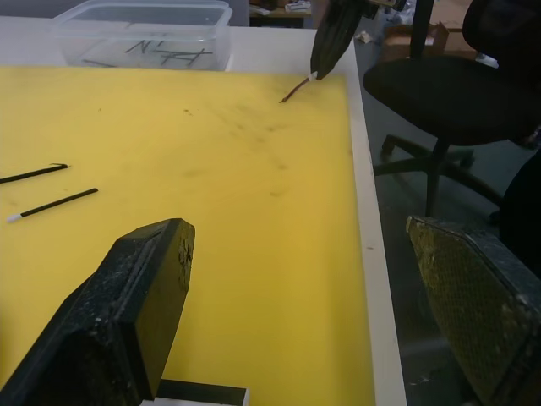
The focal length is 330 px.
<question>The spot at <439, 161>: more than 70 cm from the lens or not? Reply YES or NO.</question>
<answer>YES</answer>
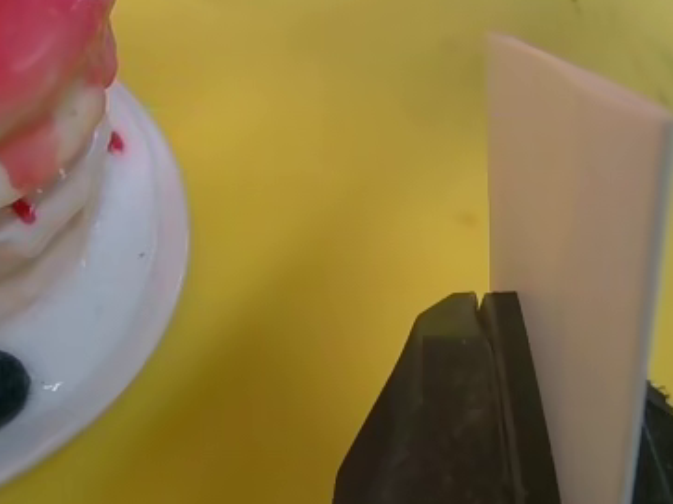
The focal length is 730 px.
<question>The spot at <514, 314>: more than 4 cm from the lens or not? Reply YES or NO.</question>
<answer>YES</answer>
